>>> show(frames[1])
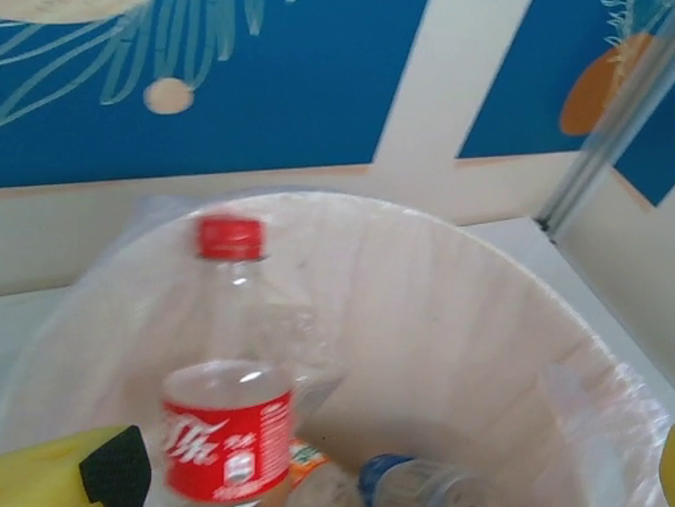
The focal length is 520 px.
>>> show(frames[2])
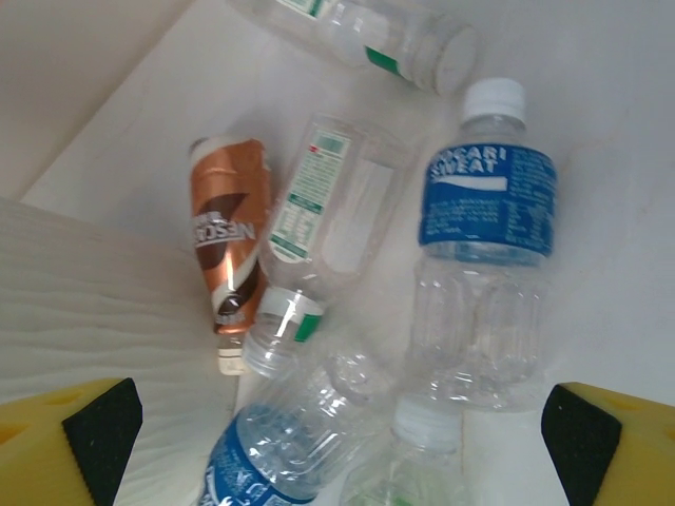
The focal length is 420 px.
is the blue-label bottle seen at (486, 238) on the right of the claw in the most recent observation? Yes.
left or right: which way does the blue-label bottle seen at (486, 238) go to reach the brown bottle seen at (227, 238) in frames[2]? Left.
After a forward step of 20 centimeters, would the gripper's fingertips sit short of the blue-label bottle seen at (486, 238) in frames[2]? No.
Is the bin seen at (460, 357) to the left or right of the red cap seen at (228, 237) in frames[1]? Right.
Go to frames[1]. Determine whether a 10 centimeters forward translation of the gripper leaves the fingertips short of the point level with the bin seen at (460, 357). Yes.
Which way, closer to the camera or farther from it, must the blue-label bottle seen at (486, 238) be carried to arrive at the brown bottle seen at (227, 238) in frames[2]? Farther.
